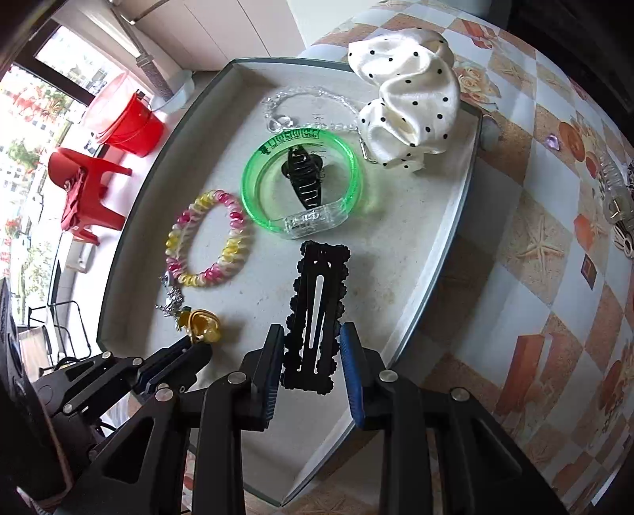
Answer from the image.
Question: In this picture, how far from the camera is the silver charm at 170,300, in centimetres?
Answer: Estimated at 16.7 cm.

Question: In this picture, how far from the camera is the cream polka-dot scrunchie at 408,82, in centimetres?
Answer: Estimated at 7.7 cm.

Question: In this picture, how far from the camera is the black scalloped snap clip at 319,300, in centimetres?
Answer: Estimated at 13.2 cm.

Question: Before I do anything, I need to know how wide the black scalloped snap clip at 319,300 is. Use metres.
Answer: About 0.025 m.

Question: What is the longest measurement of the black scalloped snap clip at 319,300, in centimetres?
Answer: I make the black scalloped snap clip at 319,300 about 7.8 cm.

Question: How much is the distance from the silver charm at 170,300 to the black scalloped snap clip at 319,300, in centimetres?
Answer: Approximately 11.9 cm.

